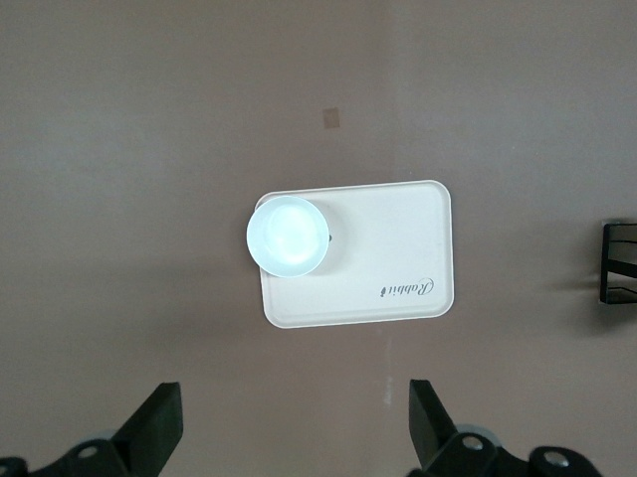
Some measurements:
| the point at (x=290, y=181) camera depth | 0.60 metres |
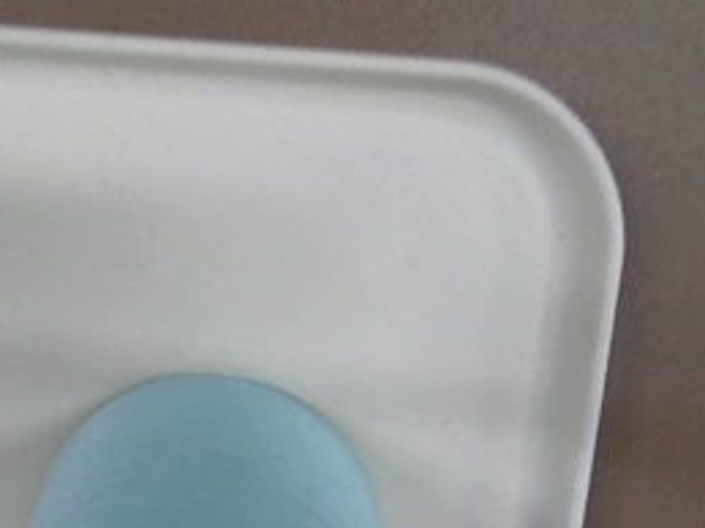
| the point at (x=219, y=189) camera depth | 0.20 metres |
